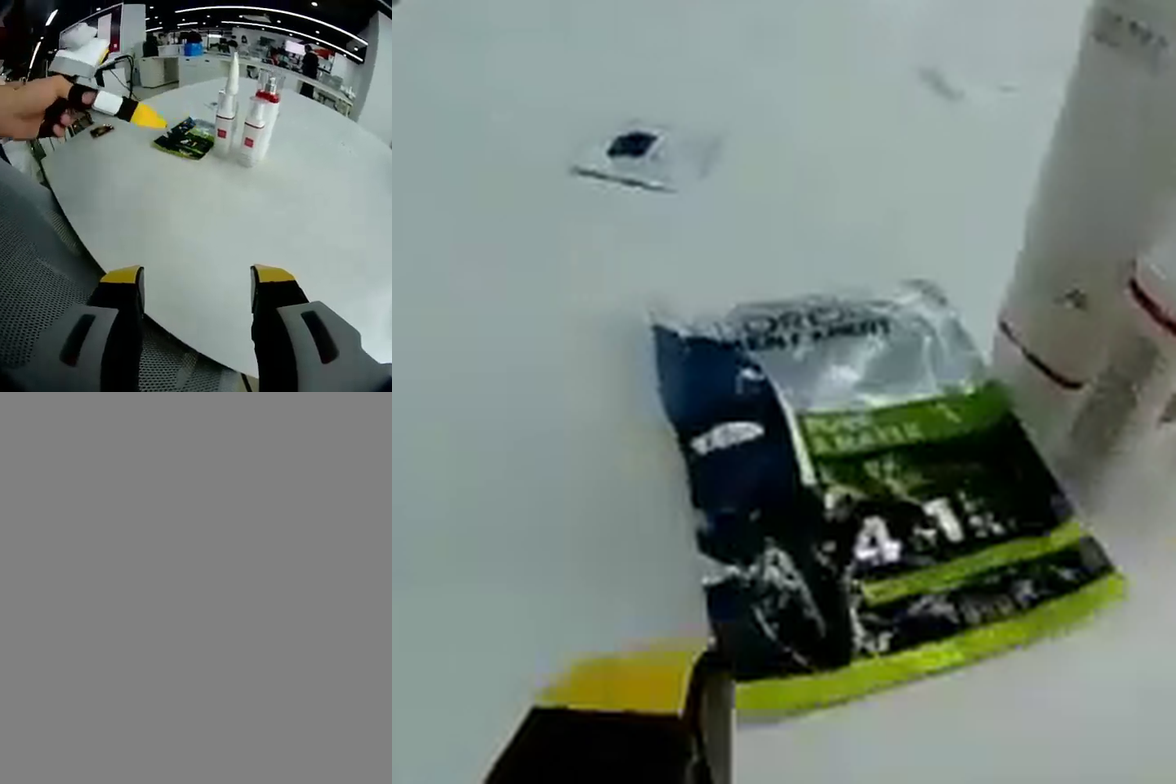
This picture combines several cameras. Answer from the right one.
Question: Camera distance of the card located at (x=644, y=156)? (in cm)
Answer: Roughly 37.1 cm

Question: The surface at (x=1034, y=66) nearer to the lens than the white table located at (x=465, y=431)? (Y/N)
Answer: N

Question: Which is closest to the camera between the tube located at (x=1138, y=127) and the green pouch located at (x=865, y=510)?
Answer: The tube

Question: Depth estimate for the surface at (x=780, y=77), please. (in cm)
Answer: Roughly 44.8 cm

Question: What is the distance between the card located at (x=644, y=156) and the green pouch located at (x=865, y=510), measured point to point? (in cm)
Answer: Roughly 23.2 cm

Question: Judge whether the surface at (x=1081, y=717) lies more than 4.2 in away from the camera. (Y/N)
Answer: Y

